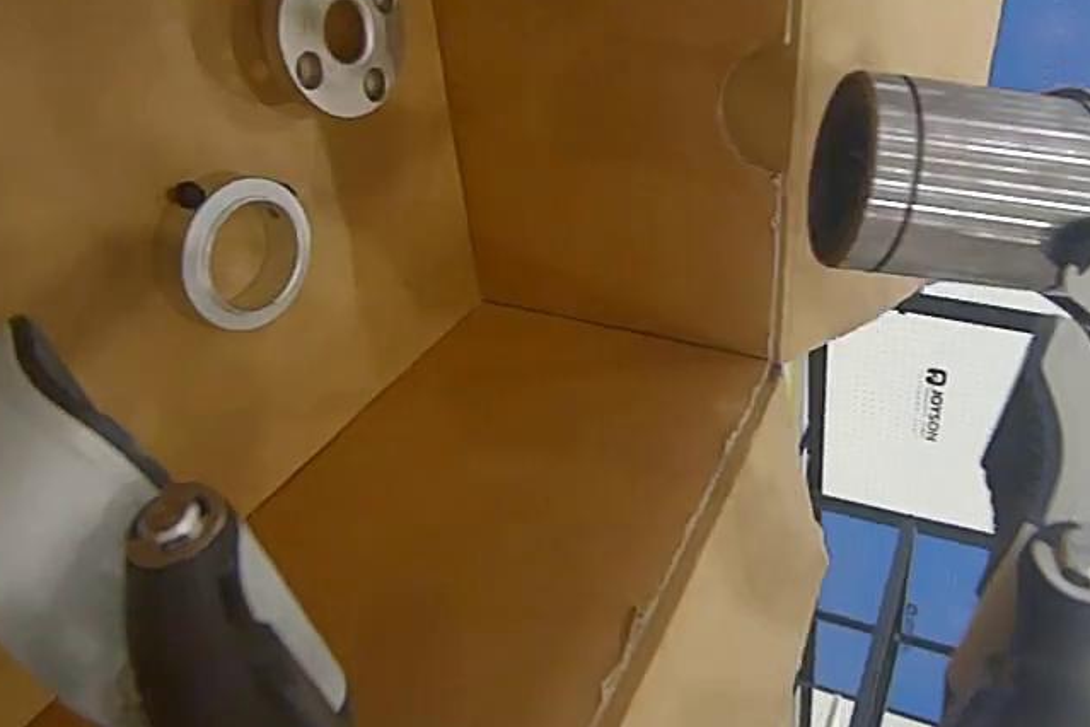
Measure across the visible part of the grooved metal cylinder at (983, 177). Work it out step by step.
True size ~ 4.9 cm
Edges: (974, 284), (992, 89)
Size in the image = sqrt((992 - 974)**2 + (284 - 89)**2) = 196 px
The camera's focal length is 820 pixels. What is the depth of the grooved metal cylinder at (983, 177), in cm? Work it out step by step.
Depth = focal length * true size / size in the image = 820 * 4.9 / 196 = 20.5 cm
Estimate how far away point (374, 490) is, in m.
0.296
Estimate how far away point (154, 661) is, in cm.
6.9
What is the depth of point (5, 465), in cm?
7.6
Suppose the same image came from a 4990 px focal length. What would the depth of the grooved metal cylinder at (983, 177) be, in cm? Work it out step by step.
Depth = focal length * true size / size in the image = 4990 * 4.9 / 196 = 124.8 cm
